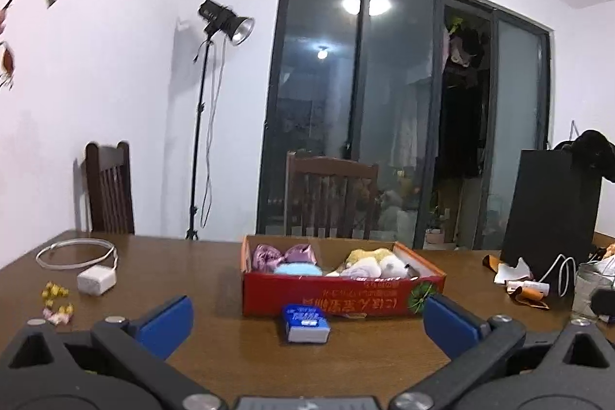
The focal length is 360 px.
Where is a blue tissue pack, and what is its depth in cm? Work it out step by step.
Location: (306, 324)
Opposite edges: (285, 323), (328, 324)
Apparent size = √((328 - 285)² + (324 - 323)²) = 43 px
Real size ≈ 5.7 cm
Depth = focal length · real size / apparent size = 360 · 5.7 / 43 = 47.7 cm
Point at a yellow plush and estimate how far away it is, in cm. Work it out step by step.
Location: (358, 253)
Opposite edges: (346, 259), (391, 251)
Apparent size = √((391 - 346)² + (259 - 251)²) = 46 px
Real size ≈ 9.5 cm
Depth = focal length · real size / apparent size = 360 · 9.5 / 46 = 74.3 cm
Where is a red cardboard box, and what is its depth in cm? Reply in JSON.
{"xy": [266, 293], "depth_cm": 51.0}
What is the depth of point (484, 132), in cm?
255.6
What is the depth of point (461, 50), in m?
2.464
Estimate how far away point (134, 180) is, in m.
1.490
